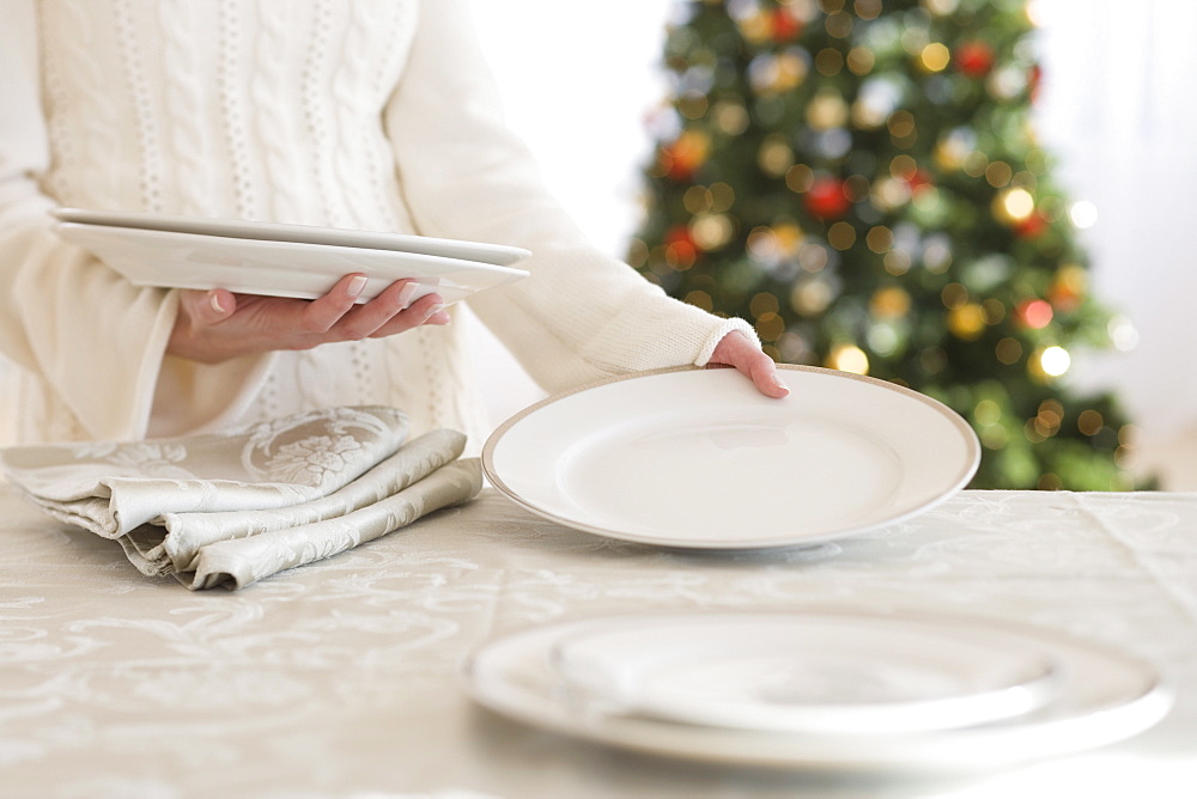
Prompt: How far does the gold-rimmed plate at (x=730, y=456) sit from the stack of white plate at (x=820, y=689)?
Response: approx. 293 mm

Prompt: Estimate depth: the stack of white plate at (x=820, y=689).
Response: approx. 637 mm

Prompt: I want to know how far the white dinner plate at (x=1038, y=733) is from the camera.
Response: approx. 592 mm

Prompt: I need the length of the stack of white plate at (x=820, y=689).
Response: approx. 274 mm

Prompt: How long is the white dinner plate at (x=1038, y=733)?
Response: approx. 258 mm

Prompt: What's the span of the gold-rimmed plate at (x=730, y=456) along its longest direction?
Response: approx. 279 mm

